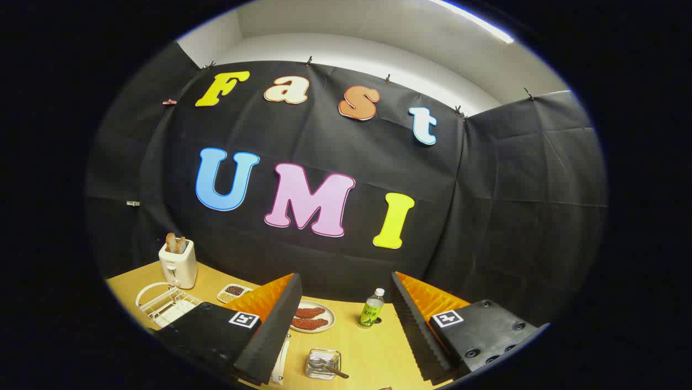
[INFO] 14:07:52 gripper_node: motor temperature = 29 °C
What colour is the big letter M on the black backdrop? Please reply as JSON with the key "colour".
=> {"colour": "pink"}
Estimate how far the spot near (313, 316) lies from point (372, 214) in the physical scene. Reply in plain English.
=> About 54.4 cm apart.
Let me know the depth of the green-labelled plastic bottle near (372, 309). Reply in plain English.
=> Maybe 45.1 cm.
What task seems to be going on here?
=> A two-fingered gripper seems to be about to handle food or kitchen items on a table.
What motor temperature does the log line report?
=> The log reports a motor temperature of 29 °C.
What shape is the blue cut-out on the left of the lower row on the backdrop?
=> Like a letter U
